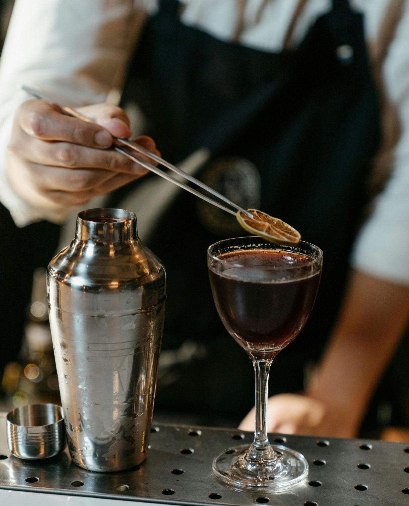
I'd like the distance from the camera to the stainless steel cocktail shaker. (in inches) Number only.
Answer: 23.2
the depth at the glass foot (inches)? Number only.
Answer: 24.4
Can the hand, opened 5 in, get around the stainless steel cocktail shaker? Yes or no?
Answer: Yes.
how far apart the stainless steel cocktail shaker seen at x=107, y=338 and the glass foot seen at x=261, y=470
(in inches) Number only.
Answer: 5.5
Which object, the glass foot or the metal tongs, has the longer longest side?
Answer: metal tongs
